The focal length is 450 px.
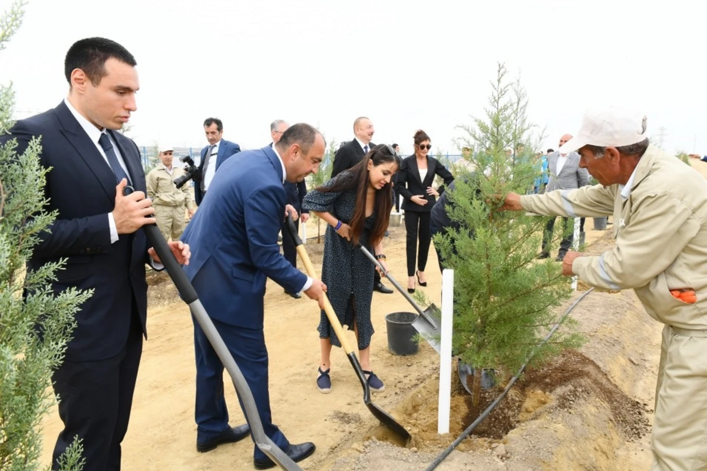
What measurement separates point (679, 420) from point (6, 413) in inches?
111

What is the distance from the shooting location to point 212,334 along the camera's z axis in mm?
2264

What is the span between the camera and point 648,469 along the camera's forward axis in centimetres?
331

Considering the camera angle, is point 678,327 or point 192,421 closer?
point 678,327

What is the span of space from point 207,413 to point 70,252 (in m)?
1.81

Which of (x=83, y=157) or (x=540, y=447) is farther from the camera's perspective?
(x=540, y=447)

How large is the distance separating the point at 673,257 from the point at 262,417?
2626 mm

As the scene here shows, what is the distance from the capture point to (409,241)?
22.5 ft

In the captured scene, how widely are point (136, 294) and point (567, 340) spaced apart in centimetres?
293

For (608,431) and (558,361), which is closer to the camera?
(608,431)

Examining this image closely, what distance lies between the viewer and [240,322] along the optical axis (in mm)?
2941

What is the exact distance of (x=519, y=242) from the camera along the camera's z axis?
343 centimetres

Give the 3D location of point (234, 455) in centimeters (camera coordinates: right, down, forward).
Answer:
(-89, 165, 336)

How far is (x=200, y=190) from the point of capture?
679 cm

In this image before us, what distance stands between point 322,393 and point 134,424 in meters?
1.63

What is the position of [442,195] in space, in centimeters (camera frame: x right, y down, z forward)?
(95, -42, 478)

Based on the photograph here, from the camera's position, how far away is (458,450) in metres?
3.03

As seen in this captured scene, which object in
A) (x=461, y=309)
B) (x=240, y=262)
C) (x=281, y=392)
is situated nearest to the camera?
(x=240, y=262)

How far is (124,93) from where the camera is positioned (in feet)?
6.95

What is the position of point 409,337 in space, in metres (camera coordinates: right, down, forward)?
(0.62, 1.12, 4.96)

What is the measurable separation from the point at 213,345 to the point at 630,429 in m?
3.54

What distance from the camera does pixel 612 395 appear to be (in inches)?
161

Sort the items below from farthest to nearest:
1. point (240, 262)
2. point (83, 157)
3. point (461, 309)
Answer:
point (461, 309)
point (240, 262)
point (83, 157)
